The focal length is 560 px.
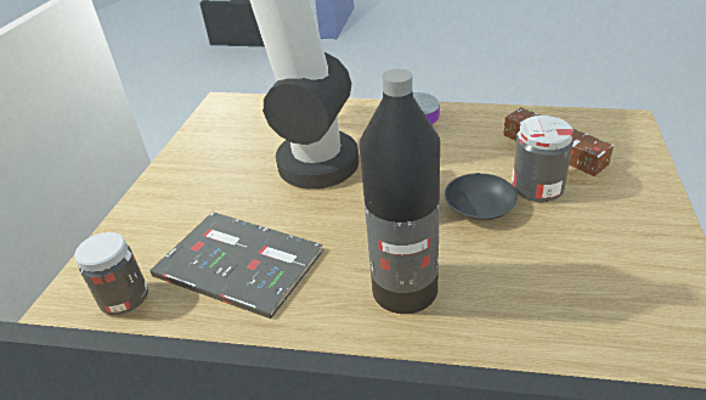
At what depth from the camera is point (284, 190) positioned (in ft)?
3.088

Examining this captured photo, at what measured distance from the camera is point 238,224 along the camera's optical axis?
0.865 metres

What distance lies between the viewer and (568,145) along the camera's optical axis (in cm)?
80.7

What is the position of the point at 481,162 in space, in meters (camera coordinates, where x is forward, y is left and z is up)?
(0.957, -0.223, 0.065)

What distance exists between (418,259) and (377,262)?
0.052m

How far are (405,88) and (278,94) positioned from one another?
1.115ft

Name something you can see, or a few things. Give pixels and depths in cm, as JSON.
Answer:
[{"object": "jar", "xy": [111, 272], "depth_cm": 71.4}, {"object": "book", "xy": [238, 263], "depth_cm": 80.0}, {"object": "bowl", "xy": [480, 196], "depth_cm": 88.0}]

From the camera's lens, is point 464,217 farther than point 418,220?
Yes

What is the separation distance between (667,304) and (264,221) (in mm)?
578

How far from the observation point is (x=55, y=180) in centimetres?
111.2

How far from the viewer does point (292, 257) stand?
2.624 ft

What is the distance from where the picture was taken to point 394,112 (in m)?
0.562

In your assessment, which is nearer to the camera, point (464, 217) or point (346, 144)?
point (464, 217)

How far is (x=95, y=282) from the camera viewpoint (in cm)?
71.8

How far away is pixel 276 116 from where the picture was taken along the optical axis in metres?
0.874

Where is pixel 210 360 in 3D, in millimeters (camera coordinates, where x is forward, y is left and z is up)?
(489, 118, -134)

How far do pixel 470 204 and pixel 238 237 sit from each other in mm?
353
